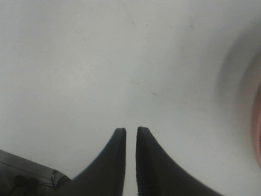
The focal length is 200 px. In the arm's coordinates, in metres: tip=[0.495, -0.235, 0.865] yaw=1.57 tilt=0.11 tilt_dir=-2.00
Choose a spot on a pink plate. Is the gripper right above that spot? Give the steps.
Pink plate: at (257, 123)
Going straight down, the gripper lands at: (138, 85)
Error right in the image ≈ 0.129 m
Error up in the image ≈ -0.034 m
Image right, in the arm's axes = (cos(yaw), sin(yaw)) = (cos(1.57), sin(1.57)) = (0.001, 1.000)
Image up, in the arm's axes = (-sin(yaw), cos(yaw)) = (-1.000, 0.001)
Move = error right × image right + error up × image up = 0.129 × (0.001, 1.000) + (-0.034) × (-1.000, 0.001) = (0.034, 0.129) m
New position = tip + move = (0.495, -0.235) + (0.034, 0.129) = (0.529, -0.106) m
Distance to move = √(0.034² + 0.129²) = 0.133 m
Lined up (within 0.02 m)? 0.133 ≥ 0.02, so no
